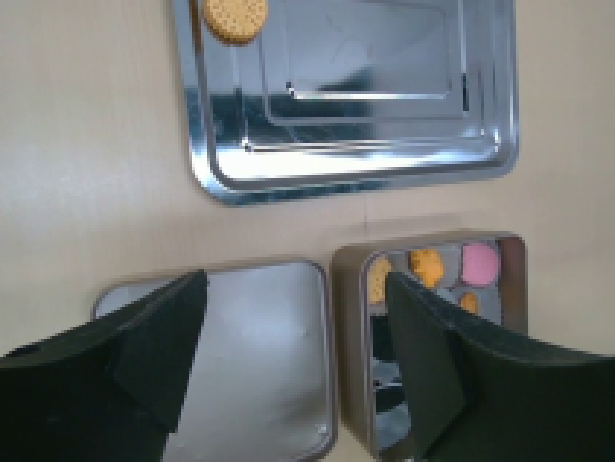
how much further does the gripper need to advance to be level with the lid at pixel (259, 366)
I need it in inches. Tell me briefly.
Estimated 1.3 inches.
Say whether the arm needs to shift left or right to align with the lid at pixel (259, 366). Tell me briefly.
Easy: left.
